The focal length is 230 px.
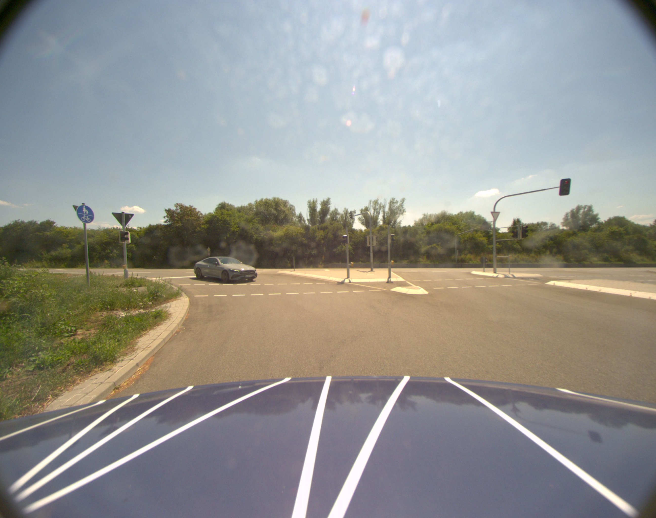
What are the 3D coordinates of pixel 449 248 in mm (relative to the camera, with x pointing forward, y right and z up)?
(43394, 22699, 2481)

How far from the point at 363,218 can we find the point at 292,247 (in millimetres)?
22281

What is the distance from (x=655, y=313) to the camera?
234 inches

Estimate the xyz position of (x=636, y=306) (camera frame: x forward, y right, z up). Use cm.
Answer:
(668, 892, -131)

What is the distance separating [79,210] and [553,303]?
15333 millimetres

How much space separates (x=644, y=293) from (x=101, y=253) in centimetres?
5807

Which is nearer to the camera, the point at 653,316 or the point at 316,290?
the point at 653,316

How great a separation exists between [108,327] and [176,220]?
36404 millimetres

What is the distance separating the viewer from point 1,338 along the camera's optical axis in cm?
346

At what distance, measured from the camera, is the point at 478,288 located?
34.6ft

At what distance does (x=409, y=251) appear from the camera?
41694 mm

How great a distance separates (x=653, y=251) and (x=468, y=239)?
155 feet

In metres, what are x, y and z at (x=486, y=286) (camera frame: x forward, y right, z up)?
(11.20, 7.62, -1.22)

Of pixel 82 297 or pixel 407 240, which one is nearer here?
pixel 82 297

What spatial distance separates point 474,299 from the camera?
27.0ft

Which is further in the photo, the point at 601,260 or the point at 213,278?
the point at 601,260

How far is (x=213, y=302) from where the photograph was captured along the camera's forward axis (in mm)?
8600

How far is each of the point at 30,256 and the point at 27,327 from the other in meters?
55.5

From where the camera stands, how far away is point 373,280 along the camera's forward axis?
44.4ft

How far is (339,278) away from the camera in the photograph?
14241mm

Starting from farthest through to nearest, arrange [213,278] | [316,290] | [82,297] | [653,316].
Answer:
1. [213,278]
2. [316,290]
3. [82,297]
4. [653,316]

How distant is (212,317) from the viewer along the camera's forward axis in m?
6.63

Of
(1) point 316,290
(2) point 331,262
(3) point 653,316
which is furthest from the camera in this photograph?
(2) point 331,262
